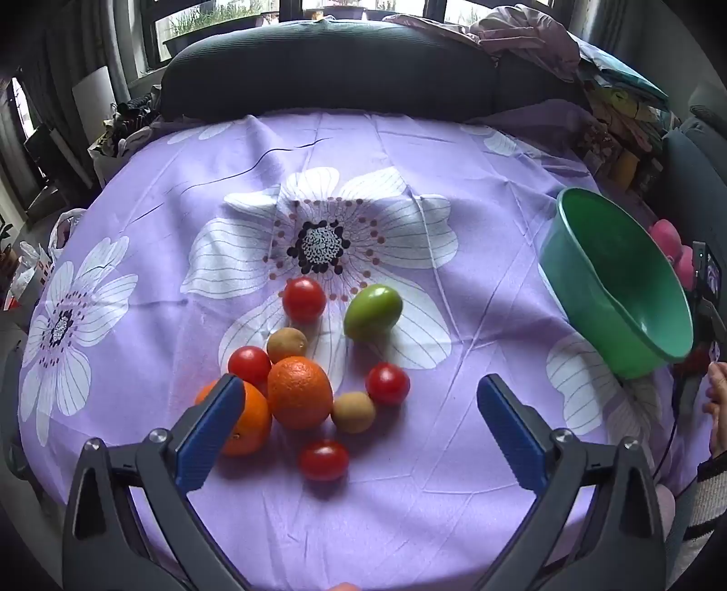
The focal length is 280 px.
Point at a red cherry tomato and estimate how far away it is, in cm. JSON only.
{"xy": [387, 382], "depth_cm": 15.6}
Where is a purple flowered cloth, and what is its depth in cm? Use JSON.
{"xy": [172, 272], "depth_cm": 19.4}
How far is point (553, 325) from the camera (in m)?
0.168
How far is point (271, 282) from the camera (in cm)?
21.4
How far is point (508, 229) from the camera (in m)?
0.230
